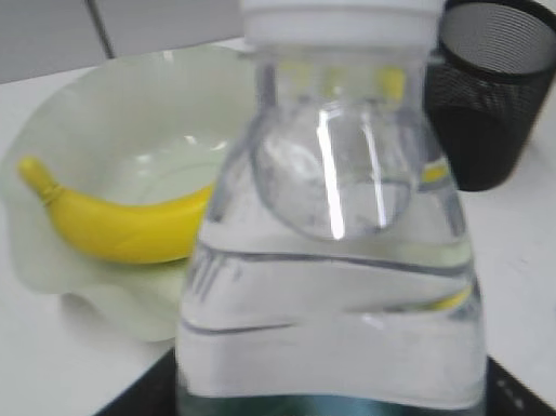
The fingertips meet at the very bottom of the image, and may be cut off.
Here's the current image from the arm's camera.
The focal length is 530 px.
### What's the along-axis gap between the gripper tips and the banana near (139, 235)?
17.7 cm

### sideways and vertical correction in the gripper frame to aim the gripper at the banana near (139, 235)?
Left 10.1 cm and down 2.8 cm

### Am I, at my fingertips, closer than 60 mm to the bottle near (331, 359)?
Yes

